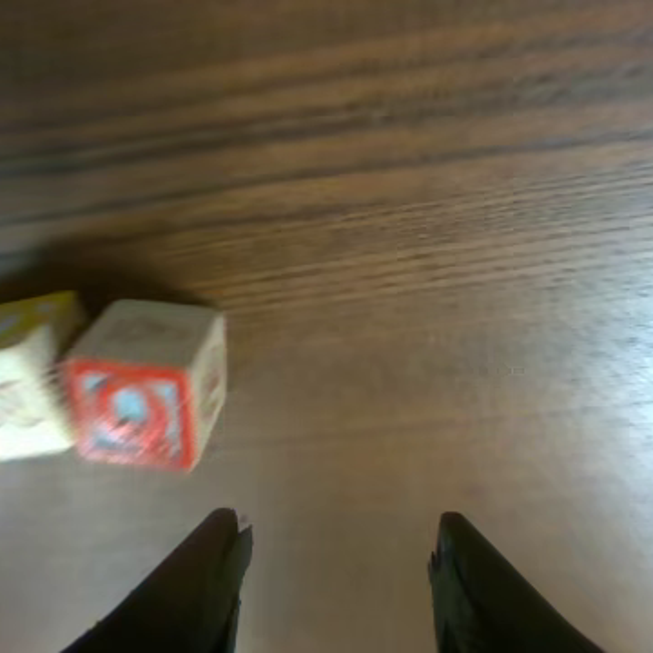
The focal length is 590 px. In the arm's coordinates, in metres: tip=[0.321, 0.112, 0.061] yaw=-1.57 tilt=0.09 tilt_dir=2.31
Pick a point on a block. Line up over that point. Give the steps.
Block: pixel (144, 365)
Spot straight below the gripper: (354, 325)
Offset right in the picture: about -0.047 m
Offset up in the picture: about 0.003 m
Picture right, in the arm's axes = (cos(yaw), sin(yaw)) = (cos(-1.57), sin(-1.57)) = (0.001, -1.000)
Picture up, in the arm's axes = (-sin(yaw), cos(yaw)) = (1.000, 0.001)
Move = offset right * picture right + offset up * picture up = -0.047 * (0.001, -1.000) + 0.003 * (1.000, 0.001) = (0.003, 0.047) m
Target = tip + move = (0.321, 0.112) + (0.003, 0.047) = (0.324, 0.159) m
Distance to move = sqrt(0.003^2 + 0.047^2) = 0.047 m
Lined up before the move (within 0.02 m)? 0.047 >= 0.02, so no
